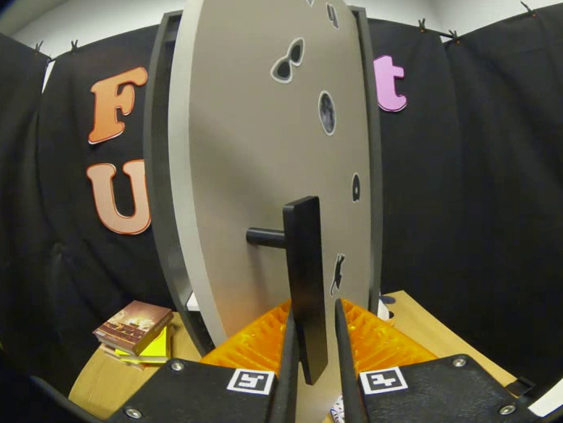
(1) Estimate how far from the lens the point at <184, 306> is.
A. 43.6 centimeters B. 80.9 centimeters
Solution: A. 43.6 centimeters
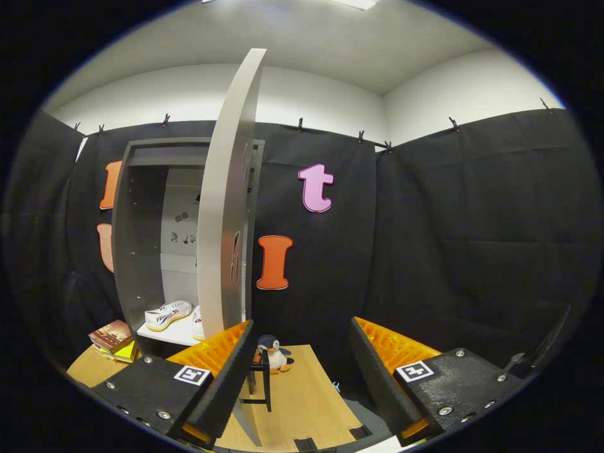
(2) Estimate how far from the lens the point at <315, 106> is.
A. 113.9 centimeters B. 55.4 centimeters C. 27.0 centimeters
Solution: A. 113.9 centimeters
